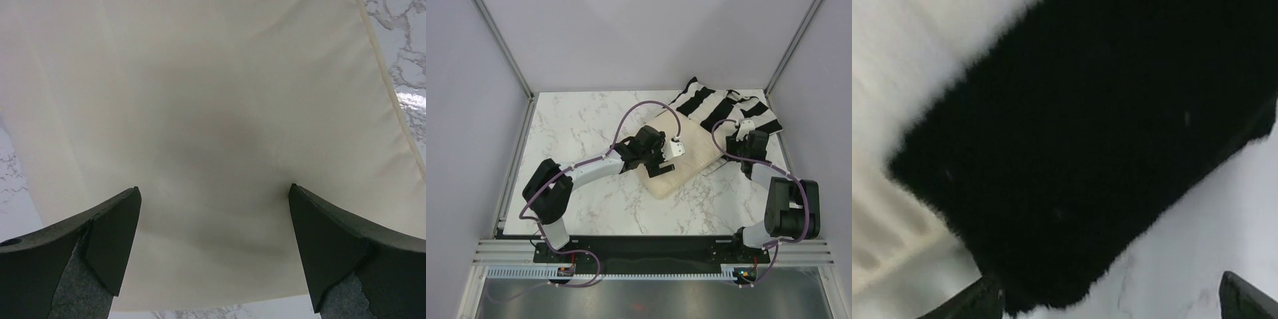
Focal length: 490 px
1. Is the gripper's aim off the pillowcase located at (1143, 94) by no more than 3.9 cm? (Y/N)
N.
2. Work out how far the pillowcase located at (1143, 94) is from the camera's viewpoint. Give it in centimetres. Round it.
10
